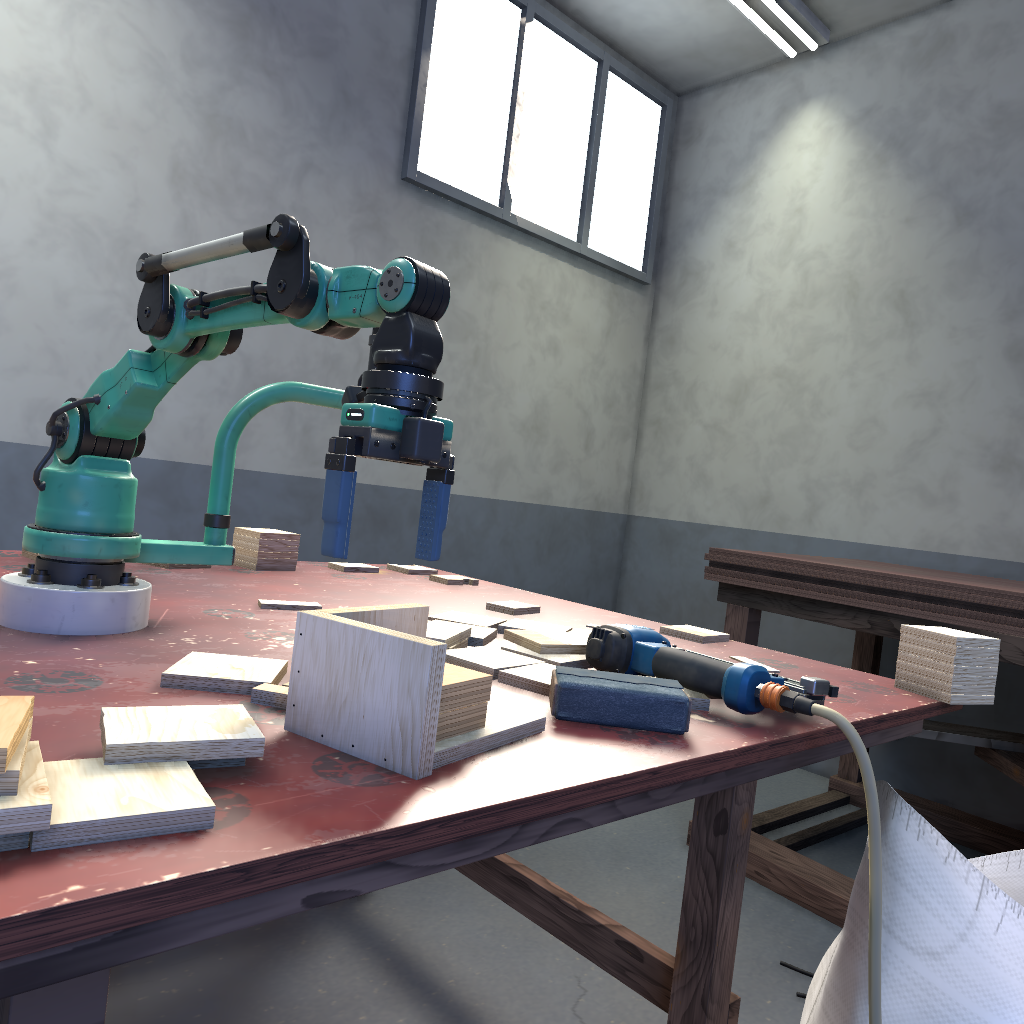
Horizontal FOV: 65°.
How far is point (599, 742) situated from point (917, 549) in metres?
2.59

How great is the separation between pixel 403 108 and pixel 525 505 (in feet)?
5.12

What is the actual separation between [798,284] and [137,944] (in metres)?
3.38

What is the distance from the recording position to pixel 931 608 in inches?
70.50

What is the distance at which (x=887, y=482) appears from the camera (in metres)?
2.94

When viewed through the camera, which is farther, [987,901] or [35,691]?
[987,901]

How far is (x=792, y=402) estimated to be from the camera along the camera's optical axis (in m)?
3.24

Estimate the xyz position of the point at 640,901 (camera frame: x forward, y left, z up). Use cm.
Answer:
(188.2, -30.3, -92.0)

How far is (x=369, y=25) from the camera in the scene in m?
2.67

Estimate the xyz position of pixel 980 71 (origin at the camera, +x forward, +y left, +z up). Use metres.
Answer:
(2.813, -1.653, 1.555)

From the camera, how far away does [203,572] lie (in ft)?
4.49

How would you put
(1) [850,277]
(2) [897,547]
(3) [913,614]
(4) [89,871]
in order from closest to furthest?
(4) [89,871] → (3) [913,614] → (2) [897,547] → (1) [850,277]

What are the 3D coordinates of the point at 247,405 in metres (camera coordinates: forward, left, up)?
(0.981, 0.326, 0.131)

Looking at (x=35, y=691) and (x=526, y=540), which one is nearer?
(x=35, y=691)

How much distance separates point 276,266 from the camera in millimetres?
603

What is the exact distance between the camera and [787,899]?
6.504 feet

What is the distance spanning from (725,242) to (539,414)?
1.15 metres

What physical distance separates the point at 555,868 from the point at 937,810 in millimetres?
1398

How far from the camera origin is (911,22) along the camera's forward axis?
9.857 feet

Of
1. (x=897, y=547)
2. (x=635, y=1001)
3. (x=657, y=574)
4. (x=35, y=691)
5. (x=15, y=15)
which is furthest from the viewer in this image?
(x=657, y=574)

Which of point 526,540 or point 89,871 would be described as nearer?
point 89,871

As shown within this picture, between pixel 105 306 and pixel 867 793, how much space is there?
7.363 ft

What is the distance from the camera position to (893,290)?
9.767 ft
